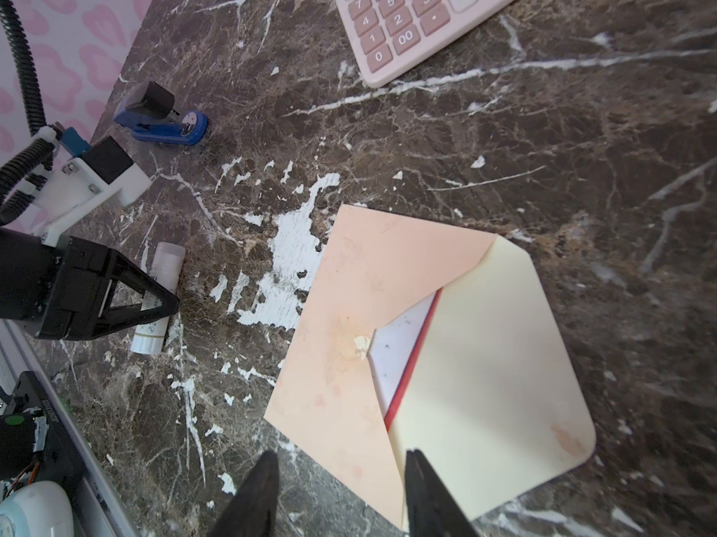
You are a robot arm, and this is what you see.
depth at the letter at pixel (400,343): 191 millimetres.
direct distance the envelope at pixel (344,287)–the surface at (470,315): 83 millimetres.
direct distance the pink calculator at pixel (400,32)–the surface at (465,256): 167 millimetres.
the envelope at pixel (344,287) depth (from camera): 213 millimetres.
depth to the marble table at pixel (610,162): 170 millimetres.
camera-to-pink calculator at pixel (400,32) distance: 225 millimetres.
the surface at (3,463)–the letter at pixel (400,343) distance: 425 millimetres.
